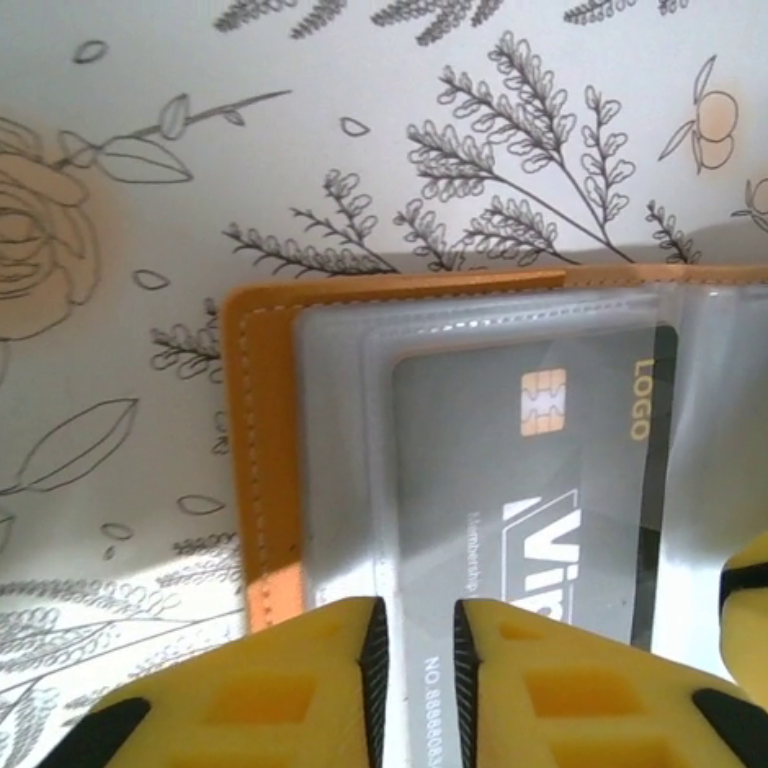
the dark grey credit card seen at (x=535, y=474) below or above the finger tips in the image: above
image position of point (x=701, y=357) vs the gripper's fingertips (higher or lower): higher
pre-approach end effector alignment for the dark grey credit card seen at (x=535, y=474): right 2.0 cm, up 0.9 cm
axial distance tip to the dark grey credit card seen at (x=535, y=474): 2.6 cm
